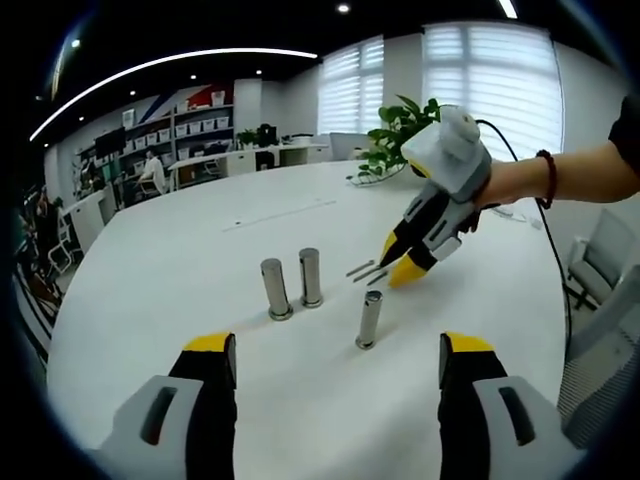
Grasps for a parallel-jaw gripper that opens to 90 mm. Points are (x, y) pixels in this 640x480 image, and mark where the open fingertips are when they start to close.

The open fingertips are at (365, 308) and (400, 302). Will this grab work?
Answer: No

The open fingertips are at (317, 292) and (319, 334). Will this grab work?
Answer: No

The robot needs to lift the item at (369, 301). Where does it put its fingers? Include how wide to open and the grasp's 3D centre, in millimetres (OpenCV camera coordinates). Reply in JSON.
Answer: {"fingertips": [[348, 324], [388, 318]], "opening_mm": 36, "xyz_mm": [31, 66, 168]}

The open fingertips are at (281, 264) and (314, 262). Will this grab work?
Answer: No

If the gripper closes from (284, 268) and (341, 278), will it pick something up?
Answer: Yes

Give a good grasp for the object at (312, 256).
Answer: [[290, 279], [330, 277]]

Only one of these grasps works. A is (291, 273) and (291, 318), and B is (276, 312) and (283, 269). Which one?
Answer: B

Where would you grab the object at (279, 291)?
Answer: [[254, 293], [296, 286]]

